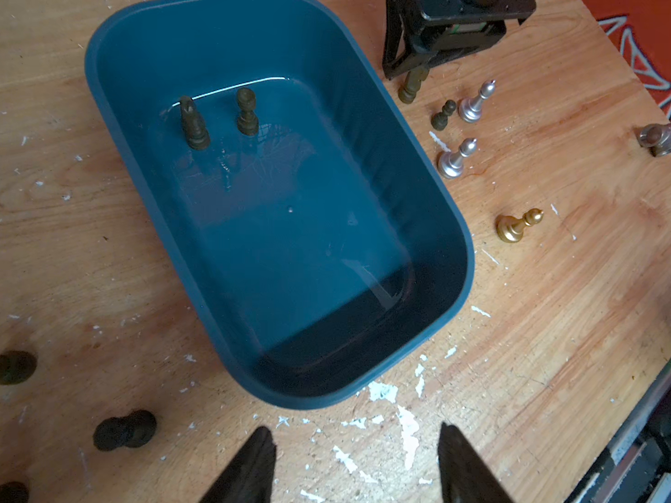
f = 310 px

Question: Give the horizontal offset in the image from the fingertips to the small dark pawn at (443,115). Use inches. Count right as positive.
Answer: +3.4

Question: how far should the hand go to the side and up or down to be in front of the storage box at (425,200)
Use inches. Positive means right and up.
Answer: +2.0, +1.2

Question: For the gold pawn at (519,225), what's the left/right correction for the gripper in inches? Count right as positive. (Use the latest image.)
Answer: +5.9

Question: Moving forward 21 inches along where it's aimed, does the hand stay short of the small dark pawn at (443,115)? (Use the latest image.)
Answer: No

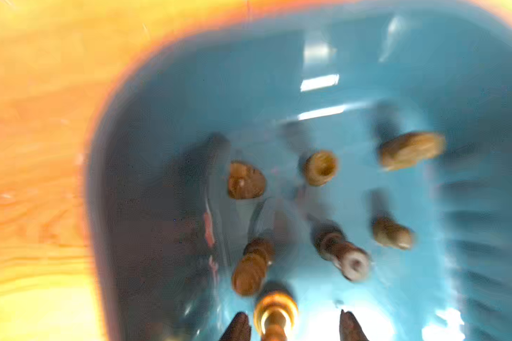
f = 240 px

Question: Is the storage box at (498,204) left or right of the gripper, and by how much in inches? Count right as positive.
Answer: +3.9

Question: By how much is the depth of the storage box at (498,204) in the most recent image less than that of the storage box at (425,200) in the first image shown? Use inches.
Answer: 4.1

